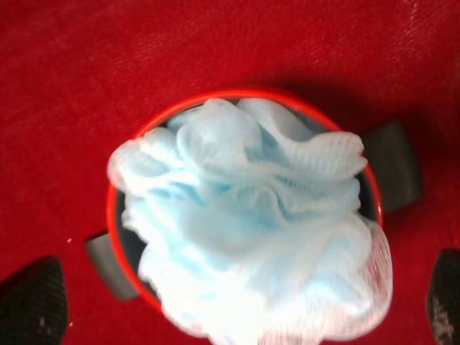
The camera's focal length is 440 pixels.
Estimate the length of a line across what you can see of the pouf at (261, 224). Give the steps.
Real size ~ 10.3 cm
Opposite edges: (143, 255), (358, 199)
Size in the image = sqrt((358 - 143)**2 + (255 - 199)**2) = 222 px
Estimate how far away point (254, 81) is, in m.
0.27
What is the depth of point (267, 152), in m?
0.19
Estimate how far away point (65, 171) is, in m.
0.31
